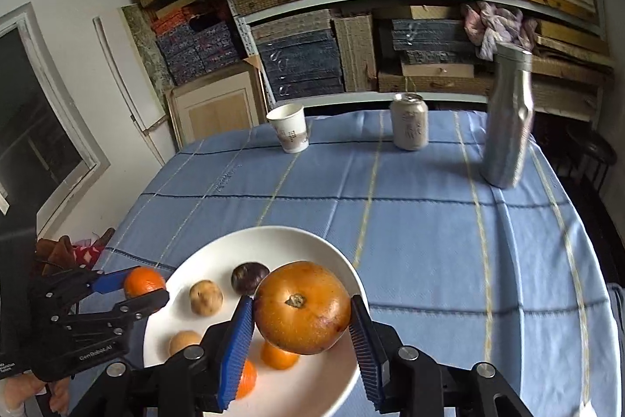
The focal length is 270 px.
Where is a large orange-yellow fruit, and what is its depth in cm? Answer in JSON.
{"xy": [301, 310], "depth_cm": 11.2}
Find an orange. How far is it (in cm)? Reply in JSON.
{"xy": [279, 359], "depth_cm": 22.0}
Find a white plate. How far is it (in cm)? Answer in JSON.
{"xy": [289, 402], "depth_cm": 21.5}
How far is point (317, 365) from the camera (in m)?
0.235
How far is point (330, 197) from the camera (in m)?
0.405
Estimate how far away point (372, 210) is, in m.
0.363
